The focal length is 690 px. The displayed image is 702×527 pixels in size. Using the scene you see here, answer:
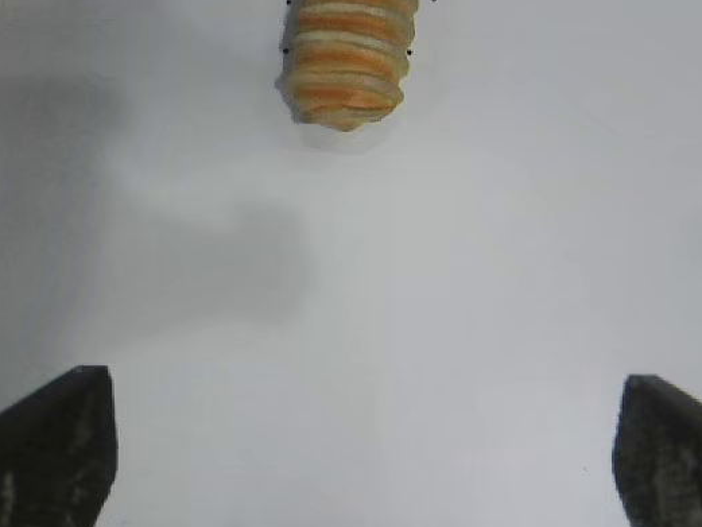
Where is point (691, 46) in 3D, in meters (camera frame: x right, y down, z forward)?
(0.154, -0.098, 0.307)

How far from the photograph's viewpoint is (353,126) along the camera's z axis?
11.95 inches

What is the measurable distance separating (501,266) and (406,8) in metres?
0.120

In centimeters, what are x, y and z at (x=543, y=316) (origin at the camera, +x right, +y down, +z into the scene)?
(8.7, 2.4, 31.1)

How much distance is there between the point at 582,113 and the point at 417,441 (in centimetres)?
16.6

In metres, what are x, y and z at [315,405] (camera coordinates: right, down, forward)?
(-0.016, 0.064, 0.315)

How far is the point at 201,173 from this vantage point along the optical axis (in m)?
0.315

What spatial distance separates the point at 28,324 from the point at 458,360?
0.638 feet

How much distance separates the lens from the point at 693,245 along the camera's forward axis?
309 mm

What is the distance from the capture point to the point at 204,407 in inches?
12.48

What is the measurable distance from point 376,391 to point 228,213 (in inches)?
4.13

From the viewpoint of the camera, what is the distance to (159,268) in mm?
316

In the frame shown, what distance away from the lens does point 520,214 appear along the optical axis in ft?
1.020

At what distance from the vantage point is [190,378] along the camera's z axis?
1.040ft

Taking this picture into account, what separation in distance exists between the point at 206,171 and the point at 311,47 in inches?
2.97

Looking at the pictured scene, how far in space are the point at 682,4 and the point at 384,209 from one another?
6.41 inches

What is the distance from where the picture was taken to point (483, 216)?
31.1cm

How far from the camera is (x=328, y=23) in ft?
0.927
